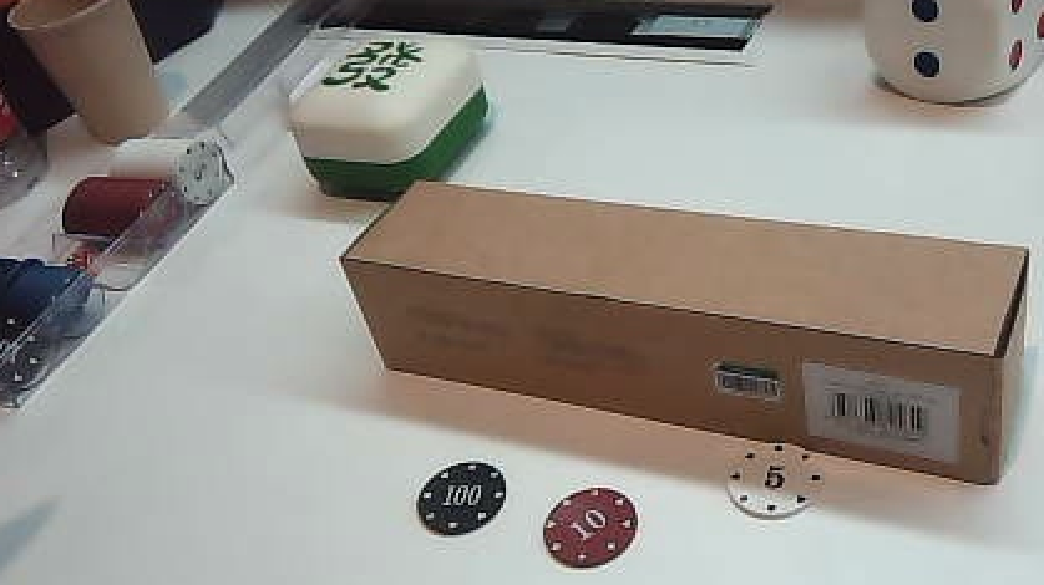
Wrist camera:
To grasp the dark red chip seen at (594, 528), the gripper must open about 38mm.
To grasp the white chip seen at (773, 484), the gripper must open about 37mm.
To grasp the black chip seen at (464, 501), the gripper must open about 39mm.
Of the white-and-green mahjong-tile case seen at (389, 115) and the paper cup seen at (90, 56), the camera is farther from the paper cup.
